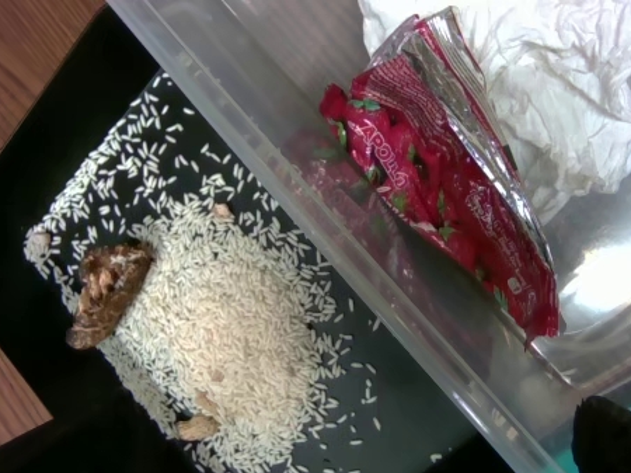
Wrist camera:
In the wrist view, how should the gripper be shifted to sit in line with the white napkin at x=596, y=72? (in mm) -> 86 to the right and 59 up
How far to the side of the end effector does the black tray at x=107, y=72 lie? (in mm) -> 126 to the left
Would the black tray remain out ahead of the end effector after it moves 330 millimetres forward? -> No
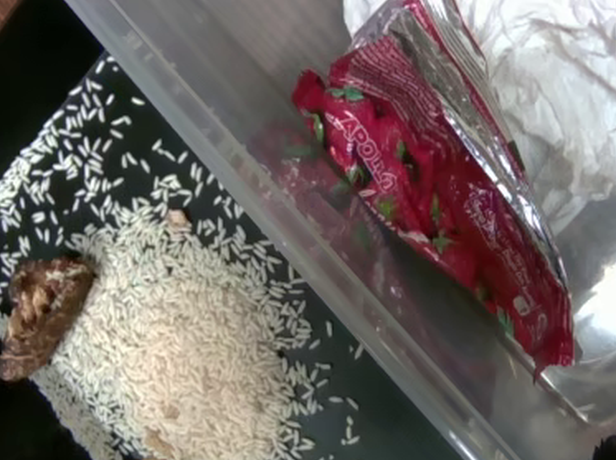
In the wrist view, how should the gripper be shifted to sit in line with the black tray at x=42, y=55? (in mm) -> 127 to the left and 54 up
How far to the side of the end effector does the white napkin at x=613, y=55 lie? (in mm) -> 85 to the right
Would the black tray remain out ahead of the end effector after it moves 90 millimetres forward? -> Yes
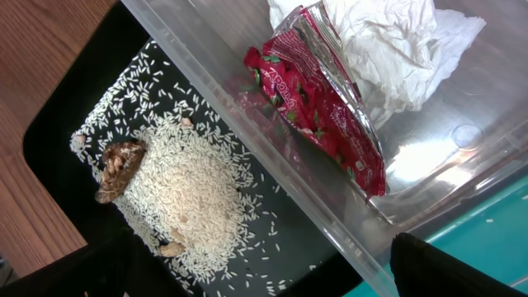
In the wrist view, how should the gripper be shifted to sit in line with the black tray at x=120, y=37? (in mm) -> 121 to the left and 58 up
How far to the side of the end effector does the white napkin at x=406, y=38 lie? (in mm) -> 85 to the right
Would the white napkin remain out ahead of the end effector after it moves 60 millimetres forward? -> Yes
